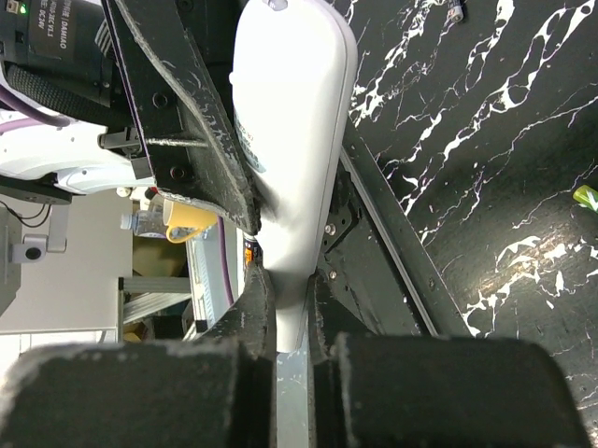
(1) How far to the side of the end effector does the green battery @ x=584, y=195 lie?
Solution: right: 18.0 centimeters
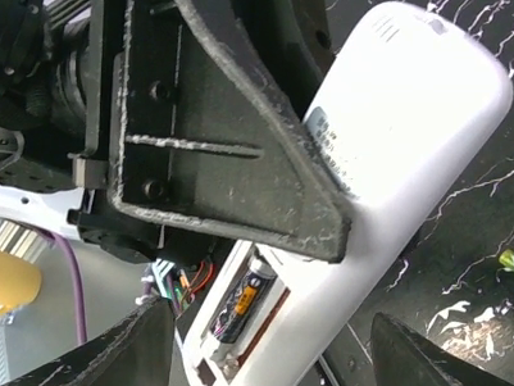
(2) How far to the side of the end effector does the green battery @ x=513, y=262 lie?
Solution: right: 15.8 centimeters
